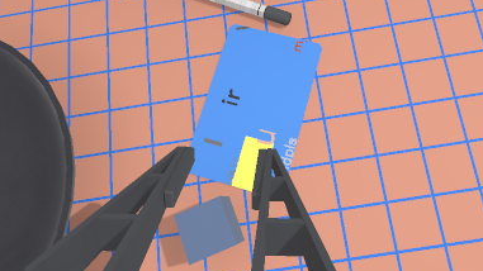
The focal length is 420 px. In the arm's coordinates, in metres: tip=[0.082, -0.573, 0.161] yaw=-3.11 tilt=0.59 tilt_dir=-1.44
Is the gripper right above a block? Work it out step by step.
Block: at (208, 228)
Where the gripper would land: (264, 173)
Offset right in the picture ≈ -0.022 m
Offset up in the picture ≈ -0.026 m
Picture right, in the arm's axes = (cos(yaw), sin(yaw)) = (cos(-3.11), sin(-3.11)) = (-1.000, -0.032)
Picture up, in the arm's axes = (-sin(yaw), cos(yaw)) = (0.032, -1.000)
Move = offset right × picture right + offset up × picture up = -0.022 × (-1.000, -0.032) + (-0.026) × (0.032, -1.000) = (0.021, 0.027) m
Goal = tip + move = (0.082, -0.573) + (0.021, 0.027) = (0.103, -0.546) m
Distance to move = √(0.021² + 0.027²) = 0.034 m
Lined up (within 0.02 m)? 0.034 ≥ 0.02, so no
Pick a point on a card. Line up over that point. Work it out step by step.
Card: at (254, 104)
Where the gripper would land: (264, 173)
Offset right in the picture ≈ -0.008 m
Offset up in the picture ≈ 0.036 m
Picture right, in the arm's axes = (cos(yaw), sin(yaw)) = (cos(-3.11), sin(-3.11)) = (-1.000, -0.032)
Picture up, in the arm's axes = (-sin(yaw), cos(yaw)) = (0.032, -1.000)
Move = offset right × picture right + offset up × picture up = -0.008 × (-1.000, -0.032) + 0.036 × (0.032, -1.000) = (0.009, -0.036) m
Goal = tip + move = (0.082, -0.573) + (0.009, -0.036) = (0.091, -0.609) m
Distance to move = √(0.009² + (-0.036)²) = 0.037 m
Lined up before the move (within 0.02 m)? 0.037 ≥ 0.02, so no
